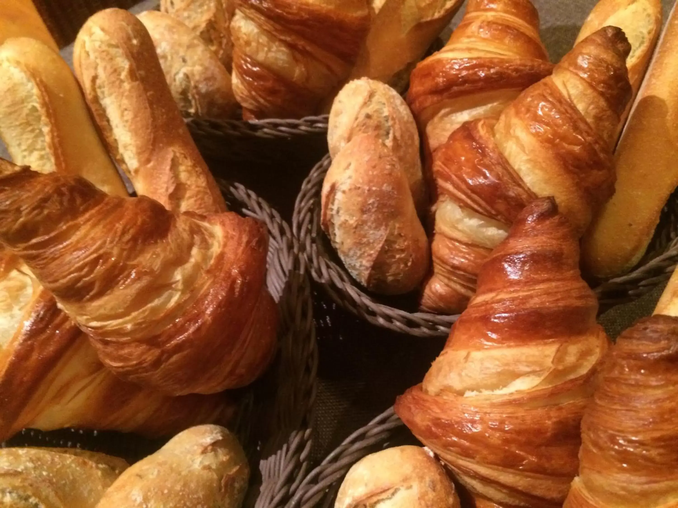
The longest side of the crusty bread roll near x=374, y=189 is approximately 10 cm.
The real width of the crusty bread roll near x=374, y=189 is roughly 4 cm.
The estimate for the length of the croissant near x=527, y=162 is 14 cm.
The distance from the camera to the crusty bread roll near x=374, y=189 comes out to 33 cm.
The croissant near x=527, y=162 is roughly 6 cm across.
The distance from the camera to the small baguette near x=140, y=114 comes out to 35 cm.
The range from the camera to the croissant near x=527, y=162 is 32 cm.
